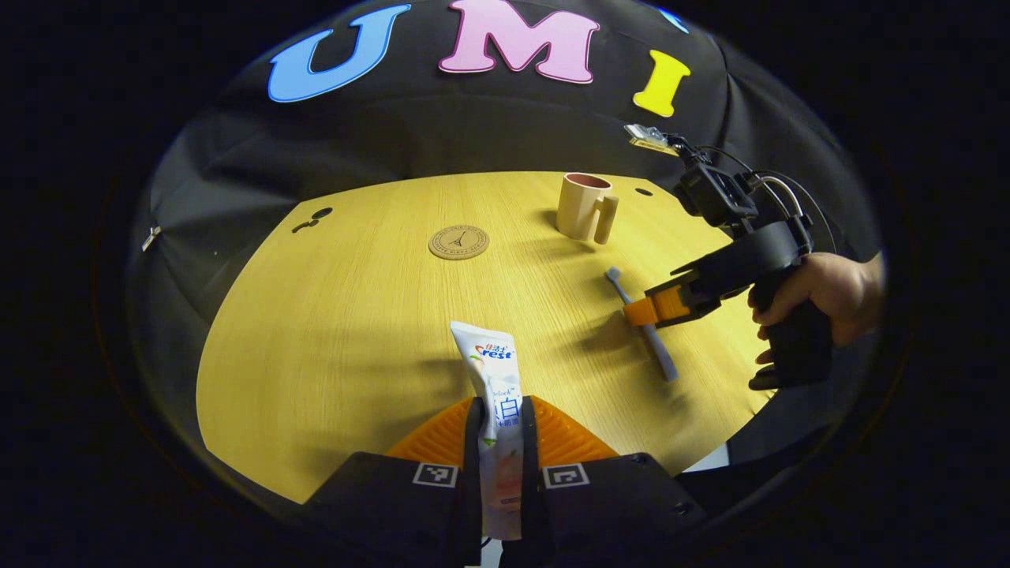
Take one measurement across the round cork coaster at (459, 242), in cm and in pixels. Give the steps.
Physical span ≈ 9.0 cm
Opposite edges: (428, 242), (488, 242)
Apparent span = 488 − 428 = 60 px
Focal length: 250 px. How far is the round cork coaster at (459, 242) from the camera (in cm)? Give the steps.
Depth = focal length × physical span / apparent span = 250 × 9.0 / 60 = 37.5 cm
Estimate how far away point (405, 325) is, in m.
0.253
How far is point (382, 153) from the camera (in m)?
0.458
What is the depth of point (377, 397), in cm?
19.2
